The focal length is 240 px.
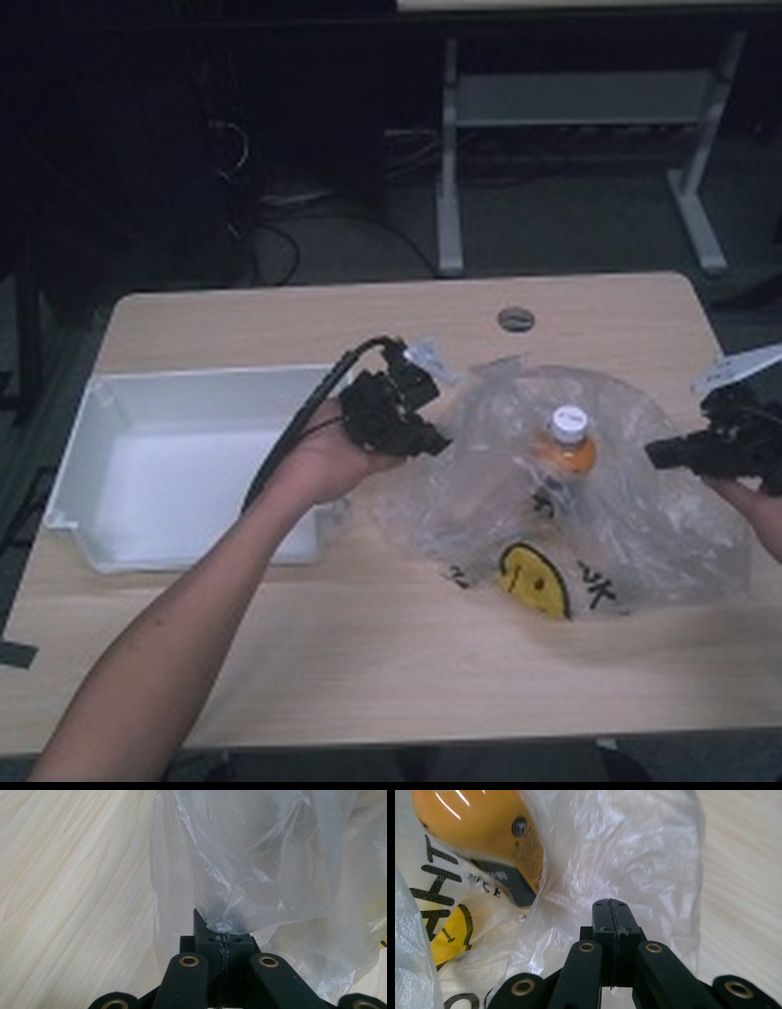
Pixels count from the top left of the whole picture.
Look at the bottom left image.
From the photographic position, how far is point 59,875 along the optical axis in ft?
0.742

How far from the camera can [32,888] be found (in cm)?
22.2

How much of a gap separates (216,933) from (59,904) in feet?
0.588

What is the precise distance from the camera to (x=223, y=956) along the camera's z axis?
0.084 m

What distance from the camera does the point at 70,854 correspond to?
0.767 ft

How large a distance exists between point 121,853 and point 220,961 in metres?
0.183

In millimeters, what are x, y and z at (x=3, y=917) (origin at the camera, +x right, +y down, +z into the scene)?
(-172, 16, 212)

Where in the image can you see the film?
[266,859]

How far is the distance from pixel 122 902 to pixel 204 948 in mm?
149

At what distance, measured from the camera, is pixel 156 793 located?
0.259 metres

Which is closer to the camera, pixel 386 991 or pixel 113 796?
pixel 386 991

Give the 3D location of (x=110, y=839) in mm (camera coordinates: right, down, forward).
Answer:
(-83, -61, 239)

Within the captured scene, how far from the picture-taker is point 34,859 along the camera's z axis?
23.2 centimetres

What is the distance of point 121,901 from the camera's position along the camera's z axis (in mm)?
216

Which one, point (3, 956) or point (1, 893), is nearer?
point (3, 956)

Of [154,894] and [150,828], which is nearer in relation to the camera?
[154,894]

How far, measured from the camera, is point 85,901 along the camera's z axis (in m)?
0.216

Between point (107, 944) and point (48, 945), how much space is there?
0.166 feet
